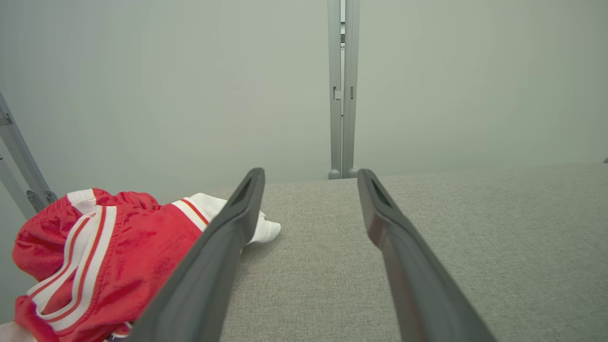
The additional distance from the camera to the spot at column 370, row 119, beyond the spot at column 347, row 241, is 40.9 cm.
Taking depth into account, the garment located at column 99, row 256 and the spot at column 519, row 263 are 40.7 cm apart.
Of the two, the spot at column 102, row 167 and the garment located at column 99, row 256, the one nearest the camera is the garment located at column 99, row 256.
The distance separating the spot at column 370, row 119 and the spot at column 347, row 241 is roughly 49.2 cm.
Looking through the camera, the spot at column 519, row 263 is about 24.0 cm away.
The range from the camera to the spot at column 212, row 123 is 69.8 cm.
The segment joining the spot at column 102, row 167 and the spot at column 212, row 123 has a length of 42.1 cm.
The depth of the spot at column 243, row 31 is 59.8 cm.
